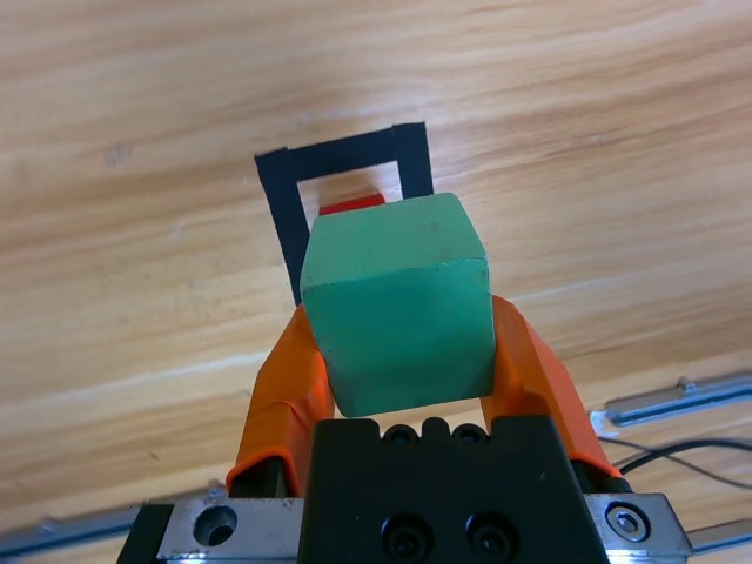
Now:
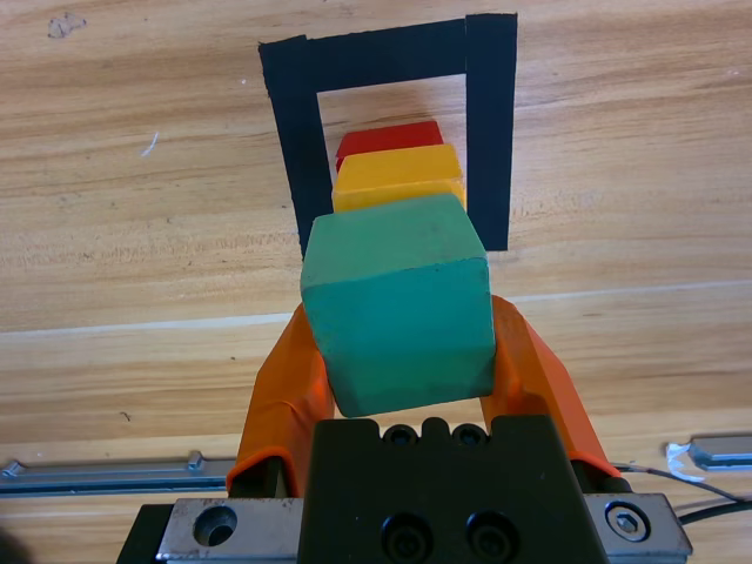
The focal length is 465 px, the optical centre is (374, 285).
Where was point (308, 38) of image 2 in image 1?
[288, 148]
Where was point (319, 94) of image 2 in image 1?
[298, 183]
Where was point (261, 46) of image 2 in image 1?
[256, 156]
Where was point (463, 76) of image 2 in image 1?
[395, 162]
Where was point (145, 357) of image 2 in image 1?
[170, 400]
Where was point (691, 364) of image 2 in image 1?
[591, 345]
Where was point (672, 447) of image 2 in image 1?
[595, 413]
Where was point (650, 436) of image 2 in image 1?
hidden
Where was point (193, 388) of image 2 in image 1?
[211, 421]
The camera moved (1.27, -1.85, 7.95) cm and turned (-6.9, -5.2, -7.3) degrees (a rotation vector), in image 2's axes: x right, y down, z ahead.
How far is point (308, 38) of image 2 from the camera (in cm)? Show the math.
In image 1: (288, 148)
Lens distortion: small
Without the rotation = (288, 148) rotated by (6.9, 5.2, 7.3) degrees = (350, 79)
Parallax in x = 350 - 308 = 42 px
Pixels from centre = 350 - 374 = -24 px
Depth = (focal length · move right - pixels from centre · move ahead) / parallax = (465 · 1.27 - (-24) · 7.95) / 42 = (590.55 - (-190.8)) / 42 = 781.35 / 42 = 18.6 cm
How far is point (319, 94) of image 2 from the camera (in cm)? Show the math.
In image 1: (298, 183)
Lens distortion: small
Without the rotation = (298, 183) rotated by (6.9, 5.2, 7.3) degrees = (356, 117)
Parallax in x = 356 - 319 = 37 px
Pixels from centre = 356 - 374 = -18 px
Depth = (focal length · move right - pixels from centre · move ahead) / parallax = (465 · 1.27 - (-18) · 7.95) / 37 = (590.55 - (-143.1)) / 37 = 733.65 / 37 = 19.8 cm
